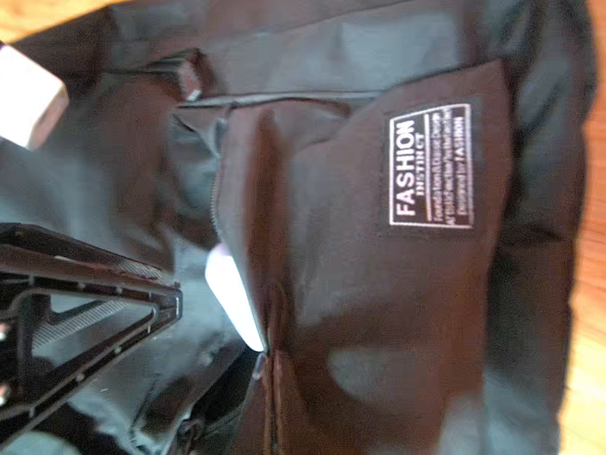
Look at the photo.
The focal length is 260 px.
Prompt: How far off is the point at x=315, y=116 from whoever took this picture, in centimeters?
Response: Close to 11.8 centimeters.

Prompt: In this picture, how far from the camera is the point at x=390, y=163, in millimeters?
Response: Roughly 105 millimeters from the viewpoint.

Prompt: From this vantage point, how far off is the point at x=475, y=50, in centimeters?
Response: 11.8 centimeters.

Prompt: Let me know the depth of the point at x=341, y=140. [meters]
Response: Around 0.114 meters.

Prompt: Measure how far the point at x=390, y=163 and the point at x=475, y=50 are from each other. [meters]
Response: I'd say 0.064 meters.

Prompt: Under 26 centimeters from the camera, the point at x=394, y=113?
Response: Yes.

